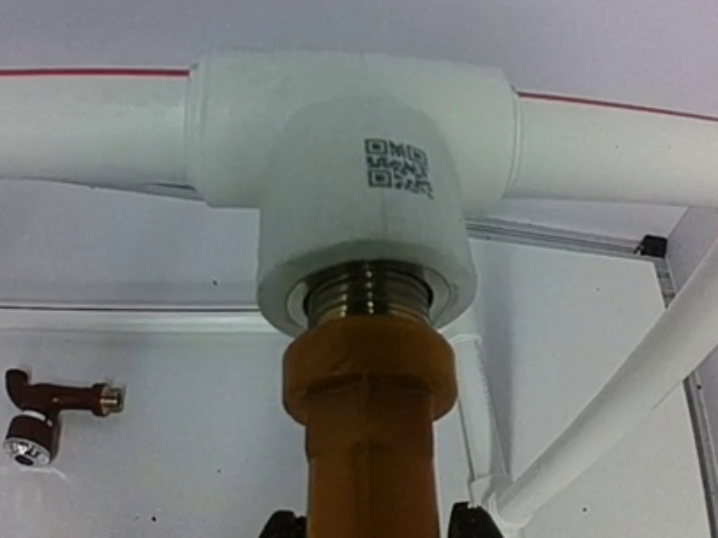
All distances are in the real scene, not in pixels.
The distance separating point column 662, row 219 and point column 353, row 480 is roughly 67.6 cm.
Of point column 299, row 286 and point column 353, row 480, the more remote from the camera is point column 299, row 286.
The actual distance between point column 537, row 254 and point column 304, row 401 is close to 57.7 cm.
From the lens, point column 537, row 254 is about 63.6 cm away.
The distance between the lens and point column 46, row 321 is 51.0 cm.
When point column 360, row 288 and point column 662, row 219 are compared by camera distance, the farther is point column 662, row 219.
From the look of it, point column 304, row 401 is 9.6 cm from the camera.
